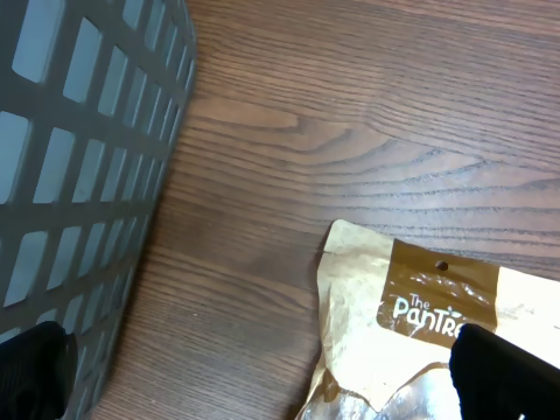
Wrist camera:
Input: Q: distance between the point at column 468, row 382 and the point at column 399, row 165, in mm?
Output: Somewhere around 202 millimeters.
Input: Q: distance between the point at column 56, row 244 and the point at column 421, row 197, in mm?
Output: Somewhere around 229 millimeters.
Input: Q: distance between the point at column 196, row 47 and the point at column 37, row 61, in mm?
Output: Somewhere around 173 millimeters.
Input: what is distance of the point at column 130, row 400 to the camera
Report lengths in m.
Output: I'd estimate 0.291 meters.
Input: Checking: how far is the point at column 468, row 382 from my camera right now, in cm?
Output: 9.0 centimeters from the camera.
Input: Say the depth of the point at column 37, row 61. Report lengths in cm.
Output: About 10.4 centimeters from the camera.
